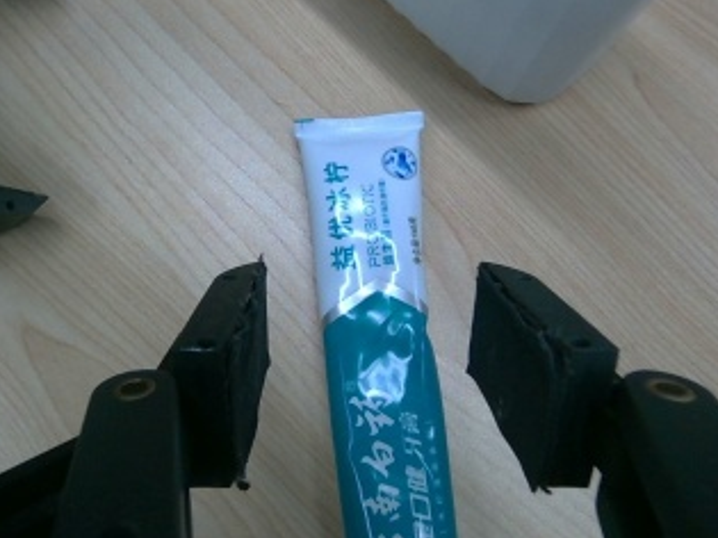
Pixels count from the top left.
[request] Tell me which of the spot at pixel (5,422) and the spot at pixel (26,42) sits nearer to the lens. Reply in plain English.
[reply] The nearer one is the spot at pixel (5,422).
[request] Estimate the distance between the camera and the table at (646,201). Answer in cm. Roughly is fine. Reply in plain English.
[reply] I'd say 19 cm.
[request] need distance the table at (646,201) to the spot at pixel (5,422)
Answer in cm. Roughly is fine. Reply in plain English.
[reply] Best guess: 24 cm.
[request] Verify: the spot at pixel (575,302) has smaller depth from the camera than the spot at pixel (687,19). True or false?
[reply] True
[request] How far off is the spot at pixel (83,272) from whoever took this picture, in cm? Roughly is fine. Reply in plain English.
[reply] Close to 17 cm.
[request] For the log: distance between the spot at pixel (176,302) and the spot at pixel (26,42), in cm? Roughly is fine. Reply in plain English.
[reply] Looks like 12 cm.
